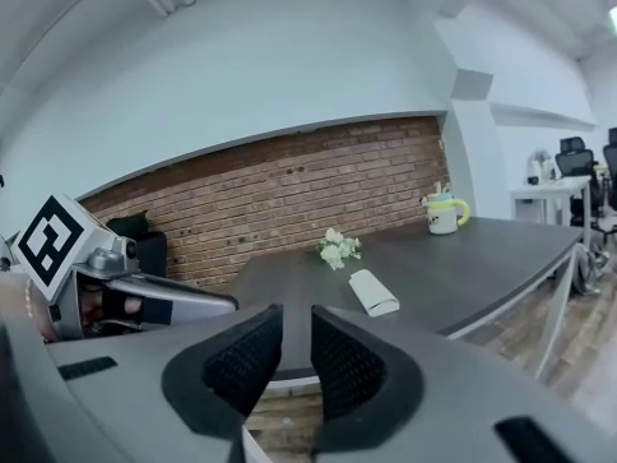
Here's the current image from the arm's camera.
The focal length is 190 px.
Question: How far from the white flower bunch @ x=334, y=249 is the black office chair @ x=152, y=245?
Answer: About 107.7 centimetres.

